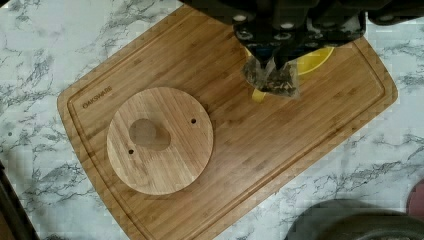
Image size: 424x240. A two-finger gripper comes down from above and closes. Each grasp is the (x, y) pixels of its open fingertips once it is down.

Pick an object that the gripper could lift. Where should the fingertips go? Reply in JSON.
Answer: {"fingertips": [[143, 156], [159, 115]]}

